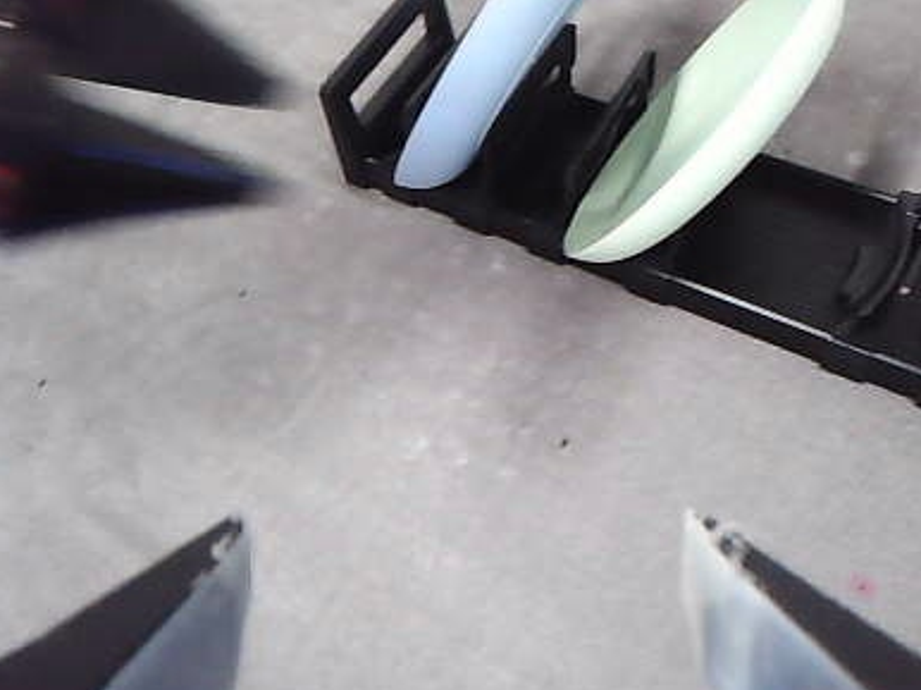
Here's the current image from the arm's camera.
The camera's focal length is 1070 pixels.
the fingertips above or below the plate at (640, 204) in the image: Below.
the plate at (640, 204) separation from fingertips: 0.402 m.
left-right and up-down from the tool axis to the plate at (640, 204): Right 0.075 m, then down 0.055 m.
